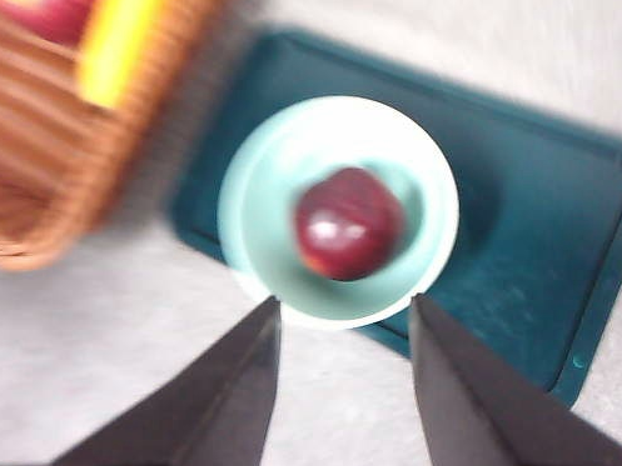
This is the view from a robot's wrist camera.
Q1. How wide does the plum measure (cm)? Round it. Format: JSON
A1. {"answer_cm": 6}

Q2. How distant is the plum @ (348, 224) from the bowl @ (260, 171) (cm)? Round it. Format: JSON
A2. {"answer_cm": 6}

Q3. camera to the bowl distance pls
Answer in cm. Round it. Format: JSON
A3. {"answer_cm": 32}

